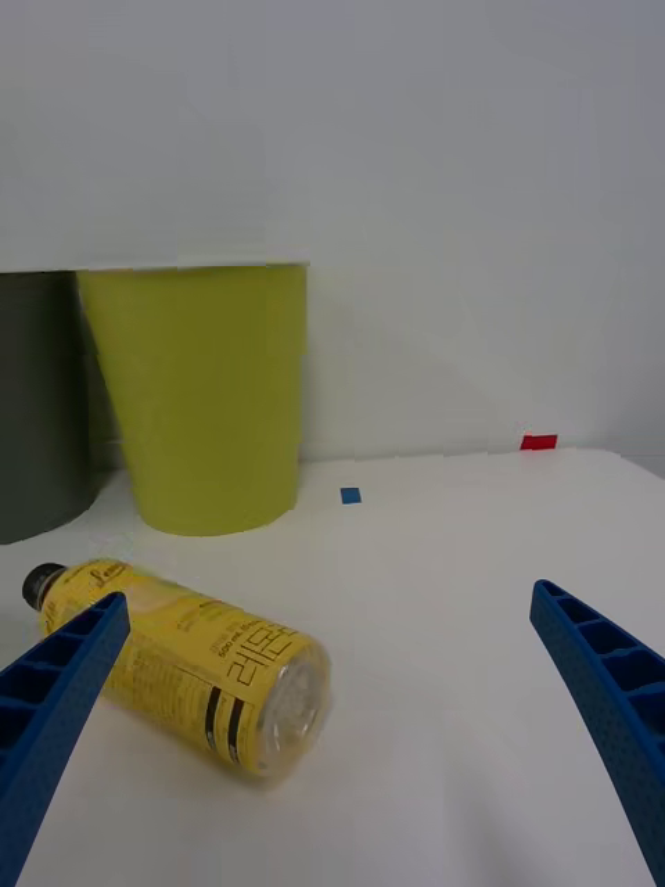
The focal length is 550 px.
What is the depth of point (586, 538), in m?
0.46
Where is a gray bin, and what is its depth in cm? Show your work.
Pixel: (33, 402)
Endpoints: (47, 273), (47, 530)
Size in the image = 530 - 273 = 257 px
Physical size ≈ 22.5 cm
Depth = focal length · physical size / size in the image = 550 · 22.5 / 257 = 48.2 cm
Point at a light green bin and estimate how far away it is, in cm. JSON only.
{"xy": [204, 408], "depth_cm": 43.6}
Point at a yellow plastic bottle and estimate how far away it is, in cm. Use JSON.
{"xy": [193, 659], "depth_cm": 24.7}
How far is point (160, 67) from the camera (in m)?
0.49
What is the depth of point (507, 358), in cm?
62.9
